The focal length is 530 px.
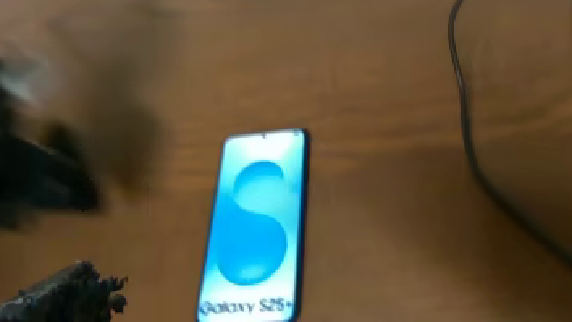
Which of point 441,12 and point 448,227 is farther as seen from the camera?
point 441,12

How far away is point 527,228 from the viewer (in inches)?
13.75

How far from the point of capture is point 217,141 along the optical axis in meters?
0.474

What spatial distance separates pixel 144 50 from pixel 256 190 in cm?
23.0

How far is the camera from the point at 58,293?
0.089m

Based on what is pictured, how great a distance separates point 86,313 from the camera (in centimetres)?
9.5

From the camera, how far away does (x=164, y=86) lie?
528mm

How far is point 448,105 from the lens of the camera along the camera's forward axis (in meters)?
0.417

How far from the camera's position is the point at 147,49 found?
22.18 inches

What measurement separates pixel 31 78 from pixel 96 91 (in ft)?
0.438

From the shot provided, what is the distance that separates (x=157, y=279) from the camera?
0.423 metres

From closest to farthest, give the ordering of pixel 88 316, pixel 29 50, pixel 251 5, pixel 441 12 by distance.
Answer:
pixel 88 316 < pixel 441 12 < pixel 251 5 < pixel 29 50

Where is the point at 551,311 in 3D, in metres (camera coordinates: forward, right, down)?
(0.320, 0.169, 0.096)

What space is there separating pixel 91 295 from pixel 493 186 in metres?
0.330

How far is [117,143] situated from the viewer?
509 mm

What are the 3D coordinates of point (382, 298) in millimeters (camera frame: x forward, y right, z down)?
(360, 67, 93)

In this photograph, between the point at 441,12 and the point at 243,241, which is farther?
the point at 441,12

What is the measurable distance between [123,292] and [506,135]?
0.318 meters

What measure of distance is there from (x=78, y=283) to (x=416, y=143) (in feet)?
1.138

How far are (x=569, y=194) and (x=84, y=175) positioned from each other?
346 mm

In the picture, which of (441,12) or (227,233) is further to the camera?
(441,12)

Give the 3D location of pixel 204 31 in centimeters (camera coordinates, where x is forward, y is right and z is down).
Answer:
(55.1, -8.3, -13.5)

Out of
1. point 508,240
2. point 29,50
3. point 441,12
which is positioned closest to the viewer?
point 508,240
